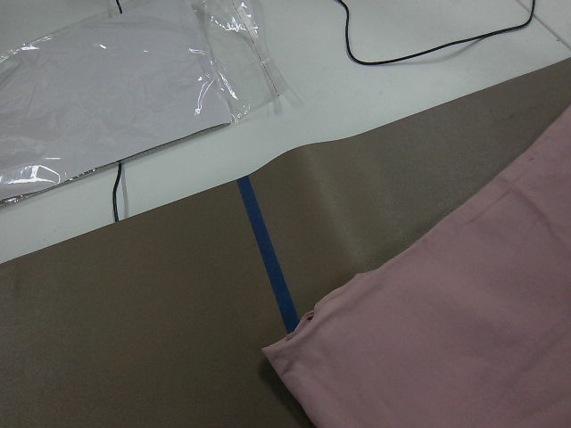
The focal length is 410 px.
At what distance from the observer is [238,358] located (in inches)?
10.52

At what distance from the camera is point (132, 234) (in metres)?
0.327

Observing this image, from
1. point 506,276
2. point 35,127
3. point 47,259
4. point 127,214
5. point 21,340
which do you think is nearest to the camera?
point 506,276

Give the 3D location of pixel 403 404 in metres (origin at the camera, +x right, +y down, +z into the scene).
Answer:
(0.068, 0.109, 0.240)

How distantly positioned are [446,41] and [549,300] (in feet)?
1.274

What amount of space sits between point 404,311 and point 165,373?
0.160 metres

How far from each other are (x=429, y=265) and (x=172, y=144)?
1.155ft

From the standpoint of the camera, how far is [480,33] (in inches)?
20.57

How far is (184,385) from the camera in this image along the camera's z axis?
0.868 ft

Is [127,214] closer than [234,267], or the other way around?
[234,267]

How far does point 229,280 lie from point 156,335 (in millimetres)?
62

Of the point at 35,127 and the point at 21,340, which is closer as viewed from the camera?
the point at 21,340

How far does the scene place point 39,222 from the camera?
484mm

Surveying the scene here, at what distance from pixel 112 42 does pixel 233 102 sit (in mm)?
240

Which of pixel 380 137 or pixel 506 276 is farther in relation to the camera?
pixel 380 137

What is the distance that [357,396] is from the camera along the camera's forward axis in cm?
24.5

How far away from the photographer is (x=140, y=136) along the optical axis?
1.711 ft

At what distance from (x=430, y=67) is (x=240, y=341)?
1.344 feet

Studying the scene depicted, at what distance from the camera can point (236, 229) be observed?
0.315 metres

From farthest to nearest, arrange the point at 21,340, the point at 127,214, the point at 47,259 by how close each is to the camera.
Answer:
1. the point at 127,214
2. the point at 47,259
3. the point at 21,340

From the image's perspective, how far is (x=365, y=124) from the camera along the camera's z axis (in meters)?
0.480

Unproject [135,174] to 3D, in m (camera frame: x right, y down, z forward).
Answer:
(-0.180, -0.050, 0.497)

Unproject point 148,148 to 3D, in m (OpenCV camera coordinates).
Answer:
(-0.169, -0.084, 0.512)
